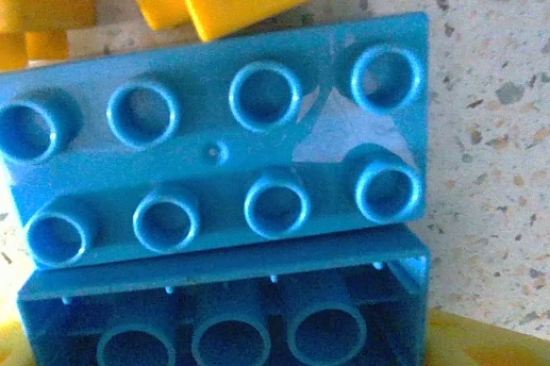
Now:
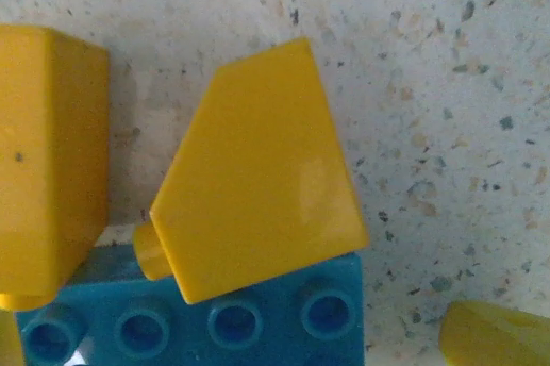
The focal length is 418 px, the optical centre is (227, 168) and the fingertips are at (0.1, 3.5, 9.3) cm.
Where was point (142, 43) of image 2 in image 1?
out of view
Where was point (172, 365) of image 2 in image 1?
[187, 164]
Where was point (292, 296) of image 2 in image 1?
[339, 57]
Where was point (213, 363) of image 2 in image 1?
[238, 157]
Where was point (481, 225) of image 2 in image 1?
out of view
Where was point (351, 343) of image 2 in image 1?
[414, 119]
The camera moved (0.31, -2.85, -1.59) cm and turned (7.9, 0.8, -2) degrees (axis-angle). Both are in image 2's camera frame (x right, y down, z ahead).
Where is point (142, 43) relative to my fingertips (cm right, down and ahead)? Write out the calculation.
Match in image 1: out of view, so can't triangulate
Depth by eye ≈ 8.5 cm
Right of the camera = (x − centre x) × depth / focal length = (142 − 227) × 8.5 / 418 = -1.7 cm
Down from the camera = (y − centre y) × depth / focal length = (43 − 168) × 8.5 / 418 = -2.5 cm
Offset = (right, down, depth) − fingertips = (-1.7, -2.5, 8.5) − (0.1, 3.5, 9.3) = (-1.8, -6.0, -0.8) cm
Is that point where the fingertips would close? no
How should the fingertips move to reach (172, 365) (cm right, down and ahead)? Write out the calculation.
Match in image 1: (187, 164)
Lens distortion: small
Corrected for the turn = (187, 164) rotated by (-7.9, -0.8, 2) degrees = (180, 220)
Parallax in y = 220 − 365 = -145 px
Pixels from centre = 220 − 168 = 52 px
Depth = (focal length × move down − pixels from centre × move ahead) / parallax = (418 × (-2.85) − 52 × (-1.59)) / (-145) = (-1191.3 − (-82.68)) / (-145) = -1108.62 / (-145) = 7.6 cm
Right of the camera = (x − centre x) × depth / focal length = (172 − 227) × 7.6 / 418 = -1.0 cm
Down from the camera = (y − centre y) × depth / focal length = (365 − 168) × 7.6 / 418 = 3.6 cm
Offset = (right, down, depth) − fingertips = (-1.0, 3.6, 7.6) − (0.1, 3.5, 9.3) = (-1.1, 0.1, -1.7) cm
Is that point where the fingertips would close? yes
